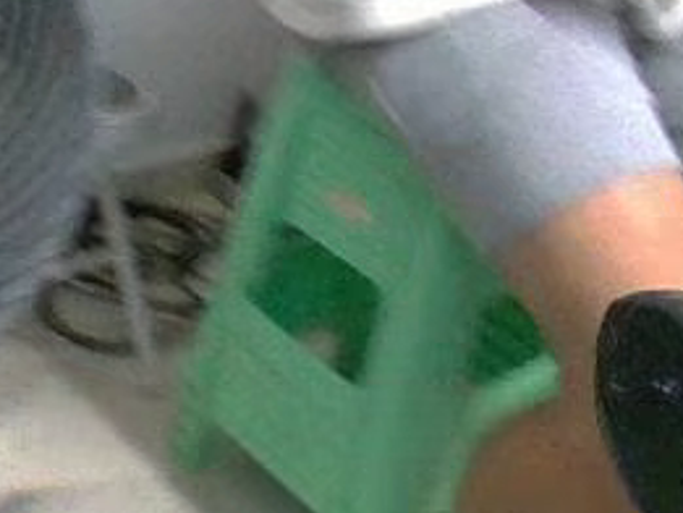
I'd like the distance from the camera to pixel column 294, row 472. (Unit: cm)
106.3 centimeters
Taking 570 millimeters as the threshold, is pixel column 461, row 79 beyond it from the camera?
yes
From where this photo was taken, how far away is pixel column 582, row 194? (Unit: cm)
74.4 centimeters
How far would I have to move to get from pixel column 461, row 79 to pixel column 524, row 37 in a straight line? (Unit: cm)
5.6 centimeters
